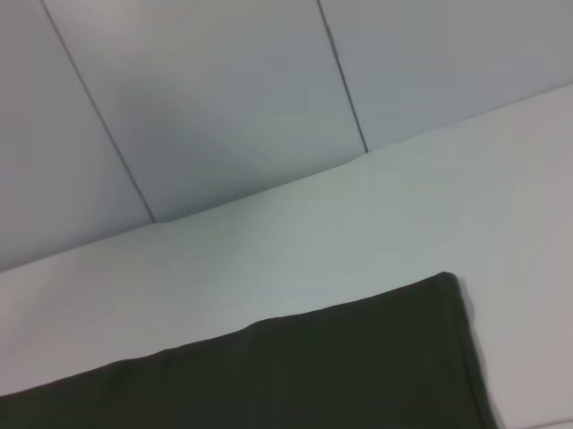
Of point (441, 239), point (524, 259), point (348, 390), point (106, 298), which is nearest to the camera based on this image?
point (348, 390)

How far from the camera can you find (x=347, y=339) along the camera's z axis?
1.437 feet

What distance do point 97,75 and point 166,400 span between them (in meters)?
0.572

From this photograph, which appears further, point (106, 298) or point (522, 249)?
point (106, 298)

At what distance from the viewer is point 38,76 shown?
2.823ft

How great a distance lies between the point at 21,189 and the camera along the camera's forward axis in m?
0.959

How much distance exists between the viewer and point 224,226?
802 mm

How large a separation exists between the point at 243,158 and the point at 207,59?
16.0 cm

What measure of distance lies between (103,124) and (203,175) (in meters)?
0.178

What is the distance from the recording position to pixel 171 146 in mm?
877

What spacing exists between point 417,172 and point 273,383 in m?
0.385

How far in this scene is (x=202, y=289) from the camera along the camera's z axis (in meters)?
0.631

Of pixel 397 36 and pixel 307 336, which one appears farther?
pixel 397 36

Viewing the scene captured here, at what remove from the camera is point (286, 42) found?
2.560ft

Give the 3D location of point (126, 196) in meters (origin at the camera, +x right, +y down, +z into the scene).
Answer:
(-0.281, -0.035, 0.930)

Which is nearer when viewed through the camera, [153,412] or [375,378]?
[375,378]

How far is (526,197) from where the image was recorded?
538 mm

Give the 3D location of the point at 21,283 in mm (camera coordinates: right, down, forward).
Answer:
(-457, 114, 926)

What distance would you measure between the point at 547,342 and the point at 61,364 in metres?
0.487

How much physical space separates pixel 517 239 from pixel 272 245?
0.961 ft

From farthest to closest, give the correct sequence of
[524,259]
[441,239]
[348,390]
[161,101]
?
[161,101] → [441,239] → [524,259] → [348,390]

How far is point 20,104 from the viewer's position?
2.909 ft

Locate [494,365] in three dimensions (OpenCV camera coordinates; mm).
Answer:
(132, 97, 355)
